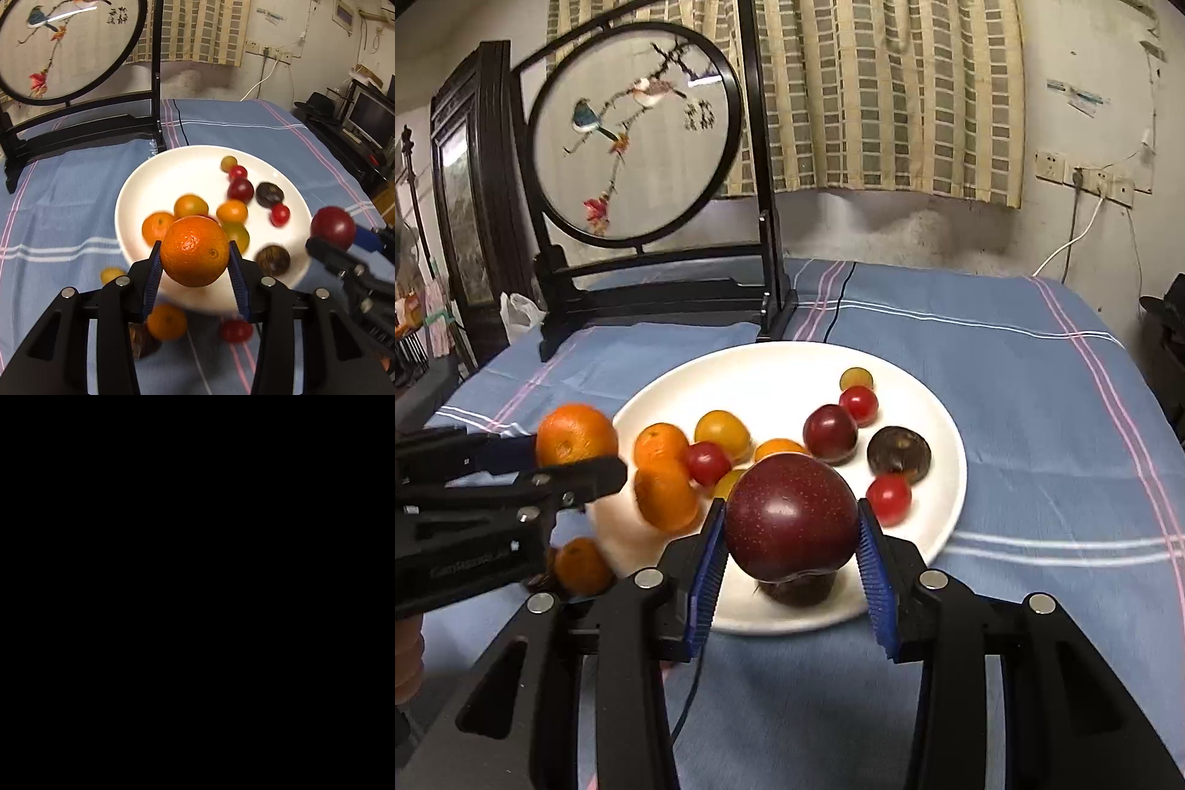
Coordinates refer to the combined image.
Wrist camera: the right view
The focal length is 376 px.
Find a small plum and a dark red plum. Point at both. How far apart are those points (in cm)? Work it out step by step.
Small plum: at (829, 432), depth ≈ 24.7 cm
Dark red plum: at (791, 517), depth ≈ 9.5 cm
Offset across the image ≈ 2.9 cm
Depth offset = 24.7 − 9.5 = 15.2 cm
Straight-line distance = √(offset across the image² + depth offset²) = √(2.9² + 15.2²) = 15.5 cm
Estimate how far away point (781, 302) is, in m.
0.416
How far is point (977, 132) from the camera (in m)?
0.610
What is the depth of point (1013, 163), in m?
0.605
